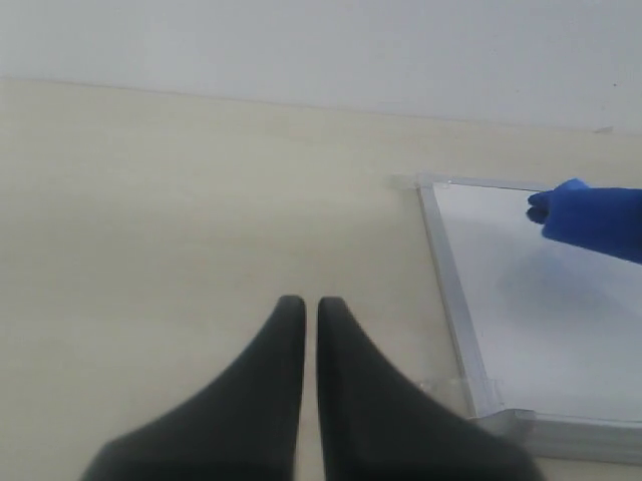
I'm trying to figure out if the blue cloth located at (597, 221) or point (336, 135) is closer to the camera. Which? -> The blue cloth located at (597, 221) is closest.
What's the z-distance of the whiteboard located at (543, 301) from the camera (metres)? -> 0.375 m.
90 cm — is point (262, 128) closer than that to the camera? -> Yes.
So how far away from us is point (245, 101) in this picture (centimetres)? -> It's 66.8 cm away.
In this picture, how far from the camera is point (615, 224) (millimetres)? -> The depth is 325 mm.
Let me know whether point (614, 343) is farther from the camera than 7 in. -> Yes.
